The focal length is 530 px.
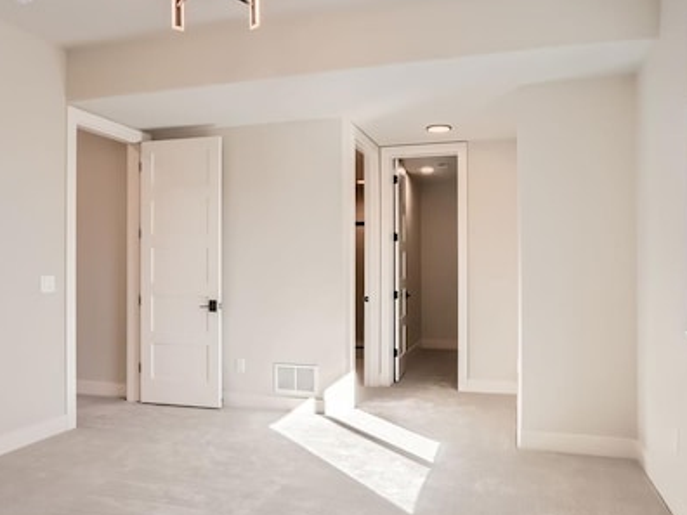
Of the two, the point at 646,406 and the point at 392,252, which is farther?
the point at 392,252

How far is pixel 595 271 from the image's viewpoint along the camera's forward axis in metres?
3.42

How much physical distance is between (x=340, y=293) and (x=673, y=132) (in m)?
2.62

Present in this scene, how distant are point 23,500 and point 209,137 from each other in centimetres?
301

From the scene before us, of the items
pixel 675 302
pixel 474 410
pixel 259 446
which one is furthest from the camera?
pixel 474 410

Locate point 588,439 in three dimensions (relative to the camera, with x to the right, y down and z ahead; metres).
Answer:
(1.59, 1.18, 3.39)

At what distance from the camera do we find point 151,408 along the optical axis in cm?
457

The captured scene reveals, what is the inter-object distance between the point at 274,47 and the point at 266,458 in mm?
2617

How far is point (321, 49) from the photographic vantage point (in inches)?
132

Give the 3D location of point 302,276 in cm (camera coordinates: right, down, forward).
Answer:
(-35, 17, 451)

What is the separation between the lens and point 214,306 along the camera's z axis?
4.53m

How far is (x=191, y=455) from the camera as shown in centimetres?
339

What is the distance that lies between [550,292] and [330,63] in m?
2.06

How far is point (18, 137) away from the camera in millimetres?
3657

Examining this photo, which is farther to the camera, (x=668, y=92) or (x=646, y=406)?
(x=646, y=406)

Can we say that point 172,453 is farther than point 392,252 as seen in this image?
No

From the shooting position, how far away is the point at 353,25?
3.28m

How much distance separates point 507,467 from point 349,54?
2685 millimetres

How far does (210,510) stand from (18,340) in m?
2.01

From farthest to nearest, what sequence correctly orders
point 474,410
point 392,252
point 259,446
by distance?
1. point 392,252
2. point 474,410
3. point 259,446

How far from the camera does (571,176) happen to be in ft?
11.3

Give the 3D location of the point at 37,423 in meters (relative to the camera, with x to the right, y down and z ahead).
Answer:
(-2.16, 1.18, 3.75)

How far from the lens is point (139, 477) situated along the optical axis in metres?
3.03
